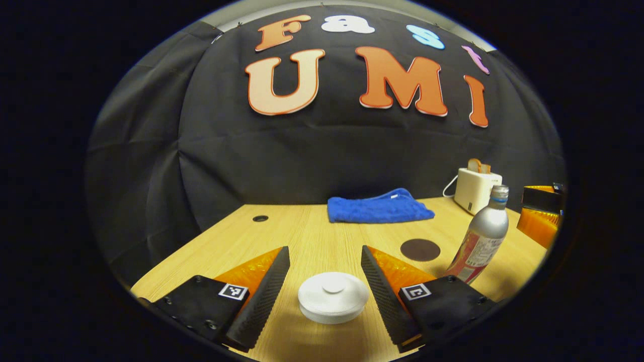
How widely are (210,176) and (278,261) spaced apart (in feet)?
2.066

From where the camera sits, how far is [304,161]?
572 mm

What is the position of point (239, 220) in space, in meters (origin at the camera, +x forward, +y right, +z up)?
(0.498, -0.297, -0.153)

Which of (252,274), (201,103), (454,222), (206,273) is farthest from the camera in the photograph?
(201,103)

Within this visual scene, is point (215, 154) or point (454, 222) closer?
point (454, 222)

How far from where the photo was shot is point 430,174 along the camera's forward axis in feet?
1.790

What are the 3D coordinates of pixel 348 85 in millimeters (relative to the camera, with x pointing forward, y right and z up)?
(457, 88, 385)

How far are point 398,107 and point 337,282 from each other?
58.8cm

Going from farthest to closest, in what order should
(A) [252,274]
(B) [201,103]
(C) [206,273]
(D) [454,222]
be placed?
1. (B) [201,103]
2. (D) [454,222]
3. (C) [206,273]
4. (A) [252,274]

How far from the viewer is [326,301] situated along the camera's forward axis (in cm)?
13.3

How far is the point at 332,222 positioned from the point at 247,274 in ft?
1.373

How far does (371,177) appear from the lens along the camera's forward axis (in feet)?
1.900

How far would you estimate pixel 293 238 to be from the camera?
15.82 inches

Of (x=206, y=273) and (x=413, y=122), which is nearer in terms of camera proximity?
(x=206, y=273)

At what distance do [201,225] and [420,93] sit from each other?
1140mm

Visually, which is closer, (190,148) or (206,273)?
(206,273)

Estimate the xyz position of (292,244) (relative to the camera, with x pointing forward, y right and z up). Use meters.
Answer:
(0.371, -0.078, -0.174)

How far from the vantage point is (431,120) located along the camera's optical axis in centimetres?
46.2

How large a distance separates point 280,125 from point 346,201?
39.8 cm

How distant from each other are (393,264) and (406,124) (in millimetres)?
550

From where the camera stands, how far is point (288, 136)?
0.540 m

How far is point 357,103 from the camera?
0.479 meters

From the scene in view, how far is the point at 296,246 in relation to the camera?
1.179 feet
